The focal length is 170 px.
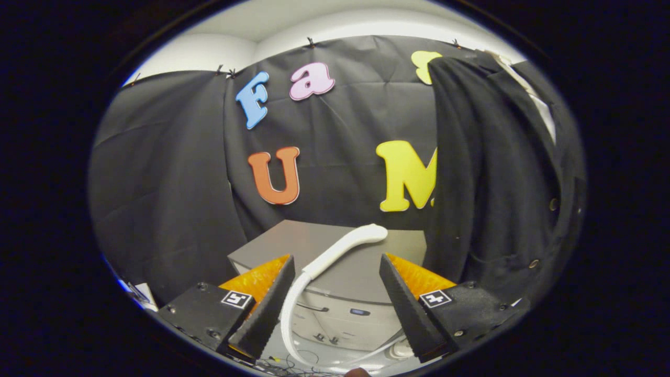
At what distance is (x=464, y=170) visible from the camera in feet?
0.57

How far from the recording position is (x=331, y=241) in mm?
438

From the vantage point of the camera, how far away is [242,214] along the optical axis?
0.82m

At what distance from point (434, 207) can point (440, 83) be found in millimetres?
232

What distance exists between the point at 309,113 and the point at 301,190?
0.39 m

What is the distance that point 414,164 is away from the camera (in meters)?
0.57

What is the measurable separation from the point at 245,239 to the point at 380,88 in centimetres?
109.3

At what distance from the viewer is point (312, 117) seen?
63.1cm

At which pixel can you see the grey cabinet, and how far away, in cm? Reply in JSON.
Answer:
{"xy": [293, 246], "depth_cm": 41.7}

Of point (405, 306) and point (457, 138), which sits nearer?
point (405, 306)

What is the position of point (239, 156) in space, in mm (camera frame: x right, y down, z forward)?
(-513, -203, 734)

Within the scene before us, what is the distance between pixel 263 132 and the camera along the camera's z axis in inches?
27.38

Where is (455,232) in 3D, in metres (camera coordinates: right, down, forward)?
(0.165, 0.068, 0.191)

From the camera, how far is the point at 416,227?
641 millimetres

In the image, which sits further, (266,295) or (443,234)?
(443,234)

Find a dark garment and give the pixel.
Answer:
(498,173)

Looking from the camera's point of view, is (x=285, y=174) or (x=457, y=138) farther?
(x=285, y=174)

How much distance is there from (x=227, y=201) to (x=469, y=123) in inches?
38.70

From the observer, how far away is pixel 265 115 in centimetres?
66.7
